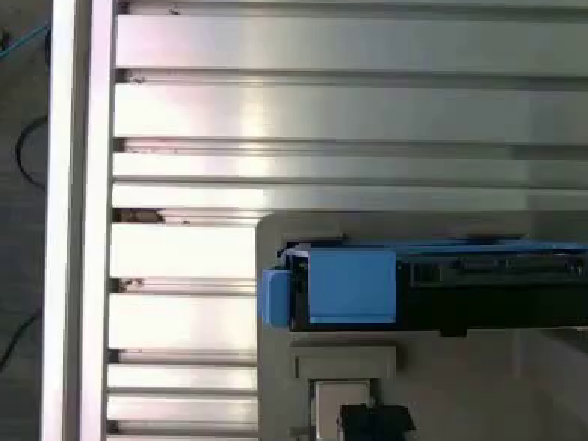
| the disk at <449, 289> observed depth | 182mm |
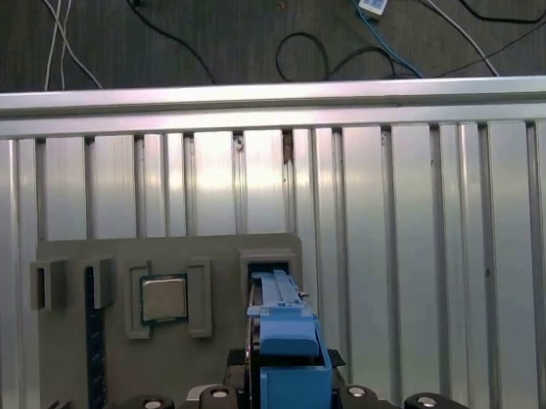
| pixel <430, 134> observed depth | 328mm |
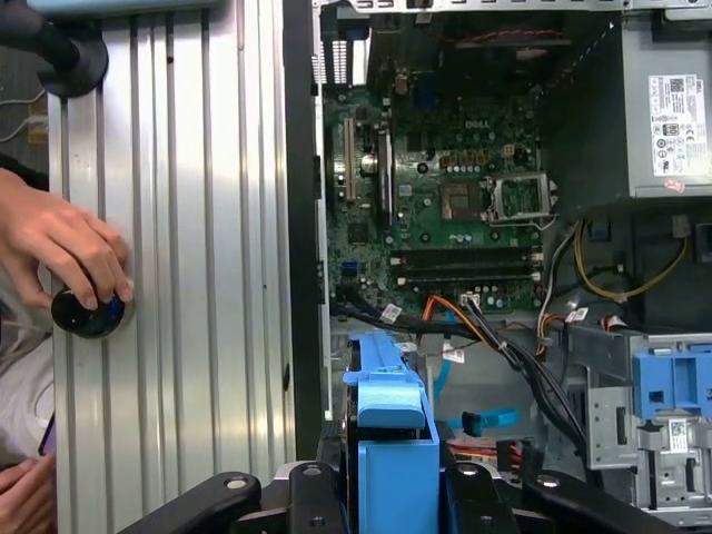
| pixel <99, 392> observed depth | 482mm |
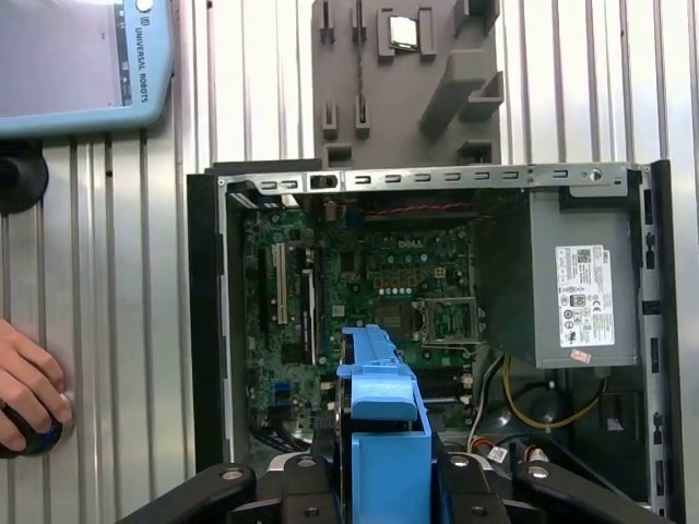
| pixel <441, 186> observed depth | 317mm |
